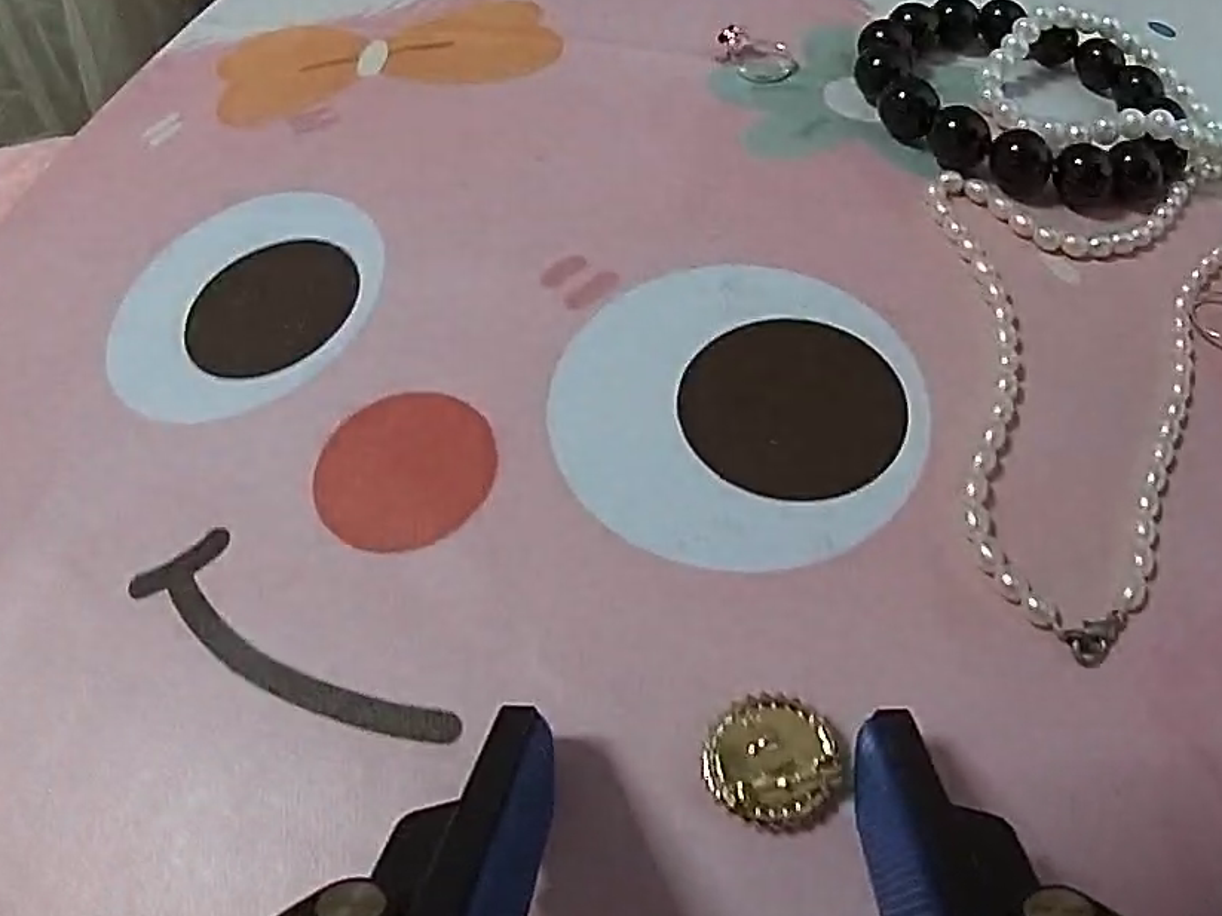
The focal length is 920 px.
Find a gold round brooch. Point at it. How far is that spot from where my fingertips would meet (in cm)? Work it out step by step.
Where the fingertips would meet: pixel (690, 745), depth ≈ 13.1 cm
Gold round brooch: pixel (766, 765), depth ≈ 12.8 cm
Ahead = object depth - fingertip depth = 12.8 - 13.1 = -0.3 cm
Right of the fingertips ≈ 1.1 cm
Down from the fingertips ≈ 0.2 cm
Total distance = sqrt(ahead^2 + right^2 + down^2) = sqrt((-0.3)^2 + 1.1^2 + 0.2^2) = 1.2 cm
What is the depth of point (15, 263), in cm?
19.3
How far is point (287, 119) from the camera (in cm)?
21.7
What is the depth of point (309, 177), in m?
0.202
